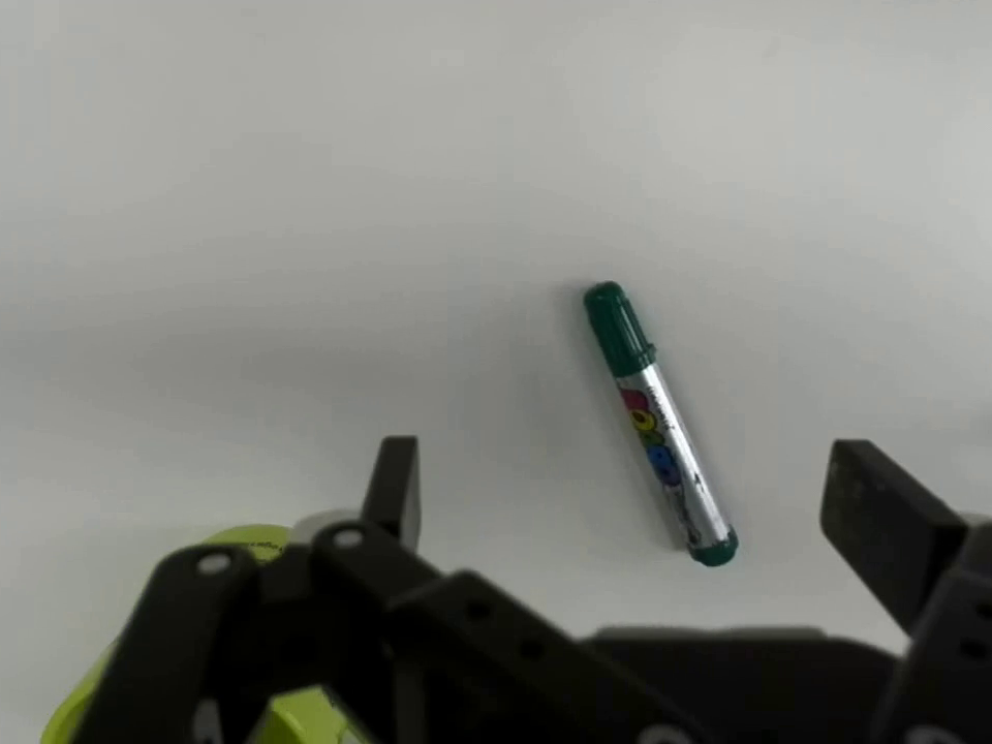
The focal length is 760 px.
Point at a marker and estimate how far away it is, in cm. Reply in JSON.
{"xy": [629, 352], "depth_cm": 27.7}
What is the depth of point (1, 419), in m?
0.29
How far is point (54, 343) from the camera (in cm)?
28.6
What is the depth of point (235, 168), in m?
0.27
